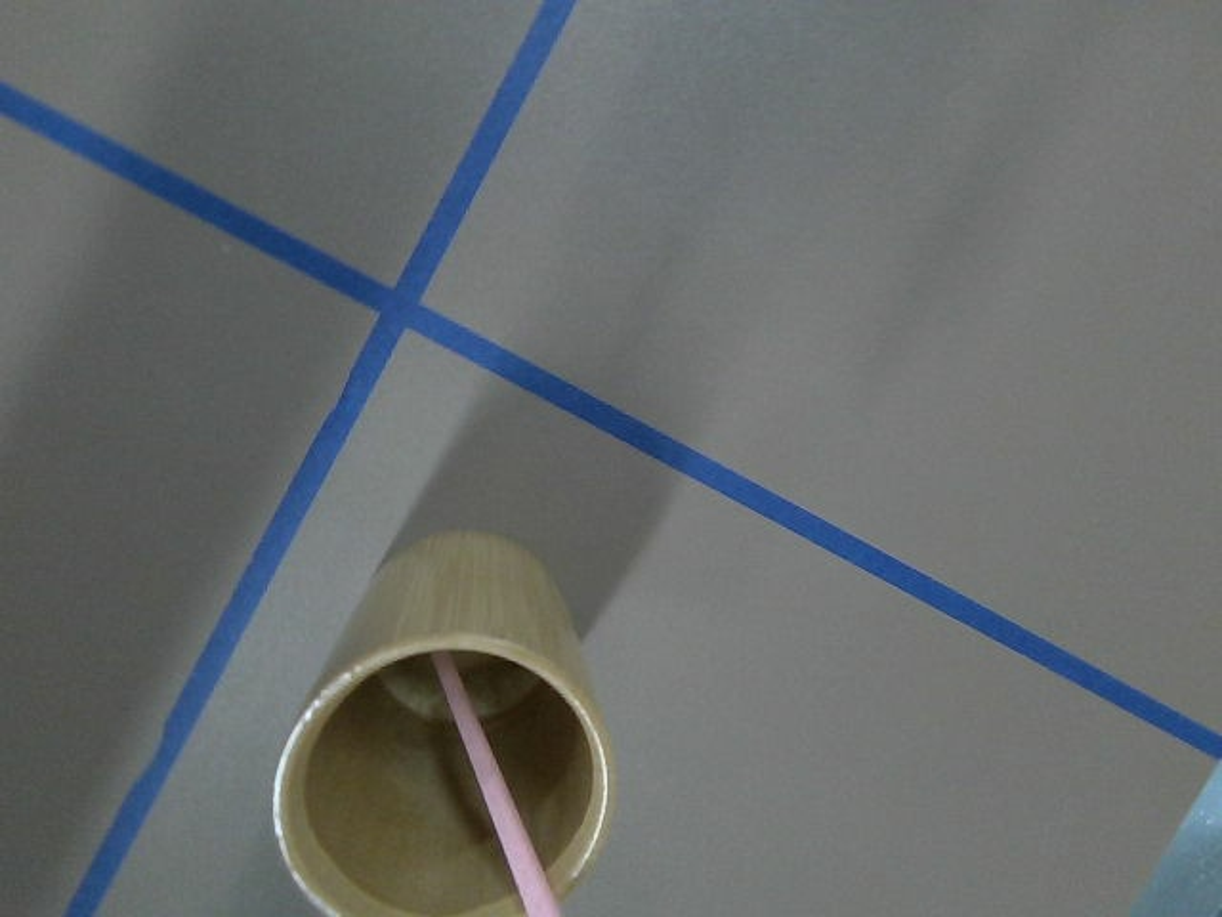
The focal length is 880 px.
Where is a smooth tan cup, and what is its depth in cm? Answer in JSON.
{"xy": [384, 826], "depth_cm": 25.1}
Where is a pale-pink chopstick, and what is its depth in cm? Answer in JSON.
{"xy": [531, 889], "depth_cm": 21.3}
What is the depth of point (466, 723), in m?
0.261
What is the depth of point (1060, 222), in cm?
34.2
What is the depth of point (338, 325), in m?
0.316
